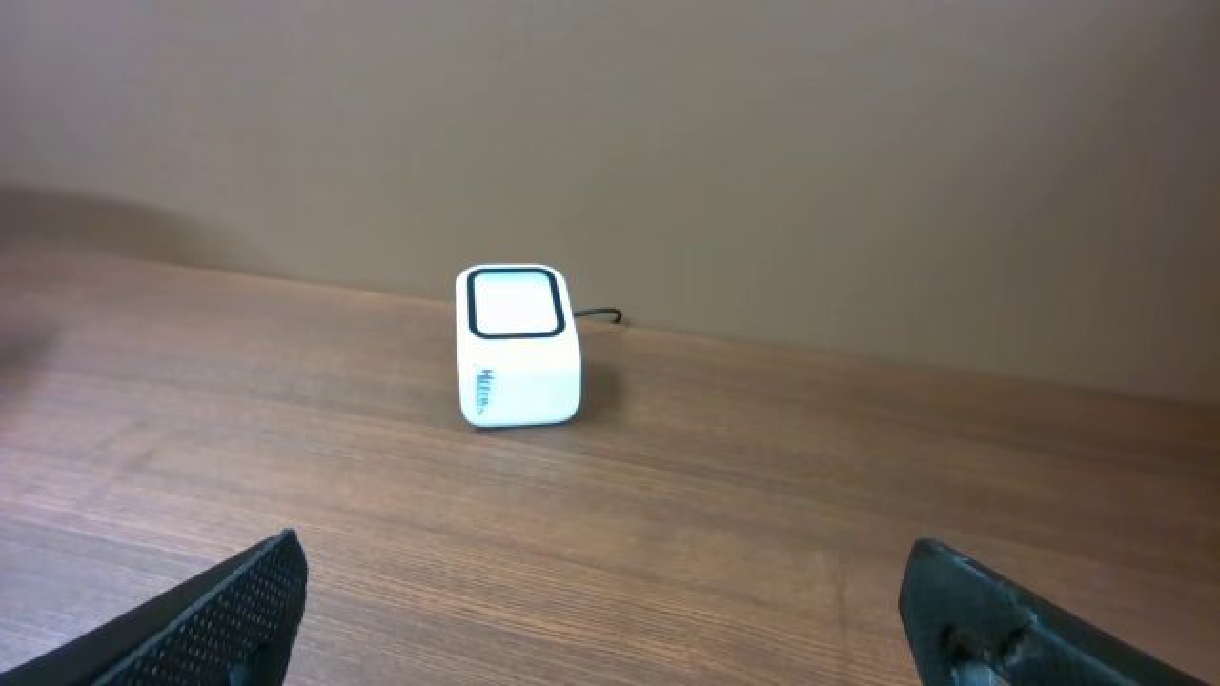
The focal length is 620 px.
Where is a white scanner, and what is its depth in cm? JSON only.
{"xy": [519, 343], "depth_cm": 44.9}
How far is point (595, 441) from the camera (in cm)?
45.1
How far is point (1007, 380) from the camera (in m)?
0.580
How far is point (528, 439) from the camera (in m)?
0.448
